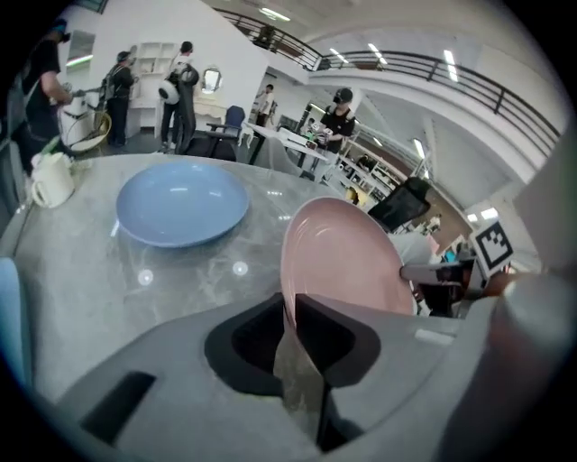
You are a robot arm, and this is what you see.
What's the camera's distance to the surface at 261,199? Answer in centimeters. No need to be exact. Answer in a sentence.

It's roughly 34 cm from the lens.

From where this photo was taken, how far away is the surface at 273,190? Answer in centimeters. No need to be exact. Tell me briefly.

40 cm or so.

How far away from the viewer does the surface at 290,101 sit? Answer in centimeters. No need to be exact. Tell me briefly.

Somewhere near 431 cm.

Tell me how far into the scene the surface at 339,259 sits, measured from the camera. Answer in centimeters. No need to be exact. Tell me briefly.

18 cm or so.

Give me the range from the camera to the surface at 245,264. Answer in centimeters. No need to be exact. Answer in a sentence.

The depth is 21 cm.

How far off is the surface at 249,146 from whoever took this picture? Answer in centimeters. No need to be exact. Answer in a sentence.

It's 284 cm away.

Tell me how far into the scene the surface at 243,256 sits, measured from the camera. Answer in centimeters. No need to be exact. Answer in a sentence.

That's 21 cm.

